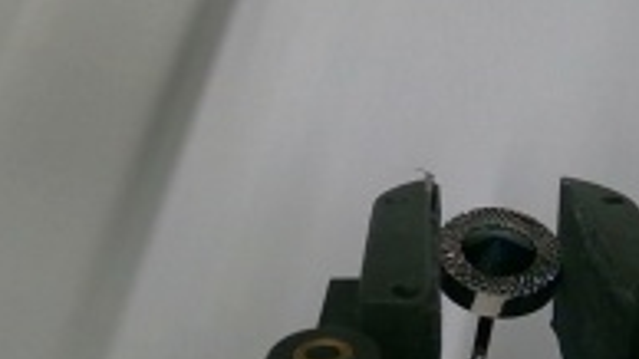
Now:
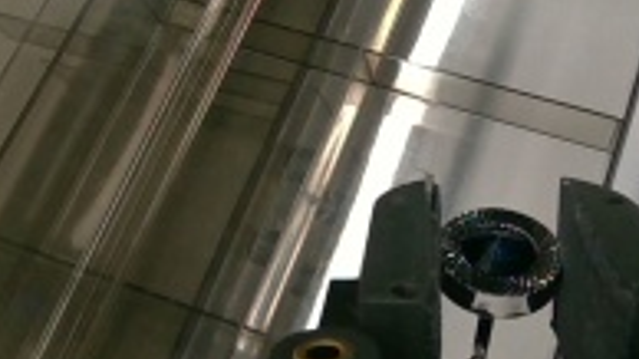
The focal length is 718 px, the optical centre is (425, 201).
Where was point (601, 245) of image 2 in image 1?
on the gripper
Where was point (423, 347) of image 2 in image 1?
on the gripper
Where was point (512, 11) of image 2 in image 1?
out of view
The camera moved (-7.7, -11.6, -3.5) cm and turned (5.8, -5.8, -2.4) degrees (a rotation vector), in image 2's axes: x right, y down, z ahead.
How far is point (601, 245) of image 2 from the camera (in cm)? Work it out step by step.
Match in image 1: it moves with the camera, so can't triangulate
Depth ≈ 8.8 cm
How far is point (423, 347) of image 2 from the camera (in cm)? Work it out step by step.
Match in image 1: it moves with the camera, so can't triangulate
Depth ≈ 7.9 cm
